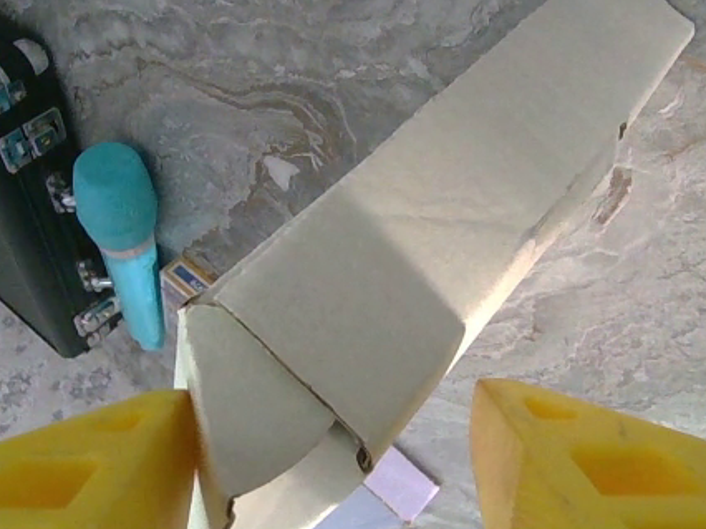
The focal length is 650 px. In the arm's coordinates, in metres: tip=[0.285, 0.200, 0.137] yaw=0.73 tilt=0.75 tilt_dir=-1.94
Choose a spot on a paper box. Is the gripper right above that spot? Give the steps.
Paper box: pixel (320, 342)
Where the gripper would land: (336, 415)
Gap right in the picture ≈ -0.005 m
Gap up in the picture ≈ 0.012 m
Picture right, in the arm's axes = (cos(yaw), sin(yaw)) = (cos(0.73), sin(0.73)) = (0.745, 0.667)
Picture up, in the arm's axes = (-sin(yaw), cos(yaw)) = (-0.667, 0.745)
Move = gap right × picture right + gap up × picture up = -0.005 × (0.745, 0.667) + 0.012 × (-0.667, 0.745) = (-0.012, 0.006) m
New position = tip + move = (0.285, 0.200) + (-0.012, 0.006) = (0.273, 0.206) m
Length of the move = √((-0.012)² + 0.006²) = 0.013 m
Lined up (within 0.02 m)? 0.013 < 0.02, so yes
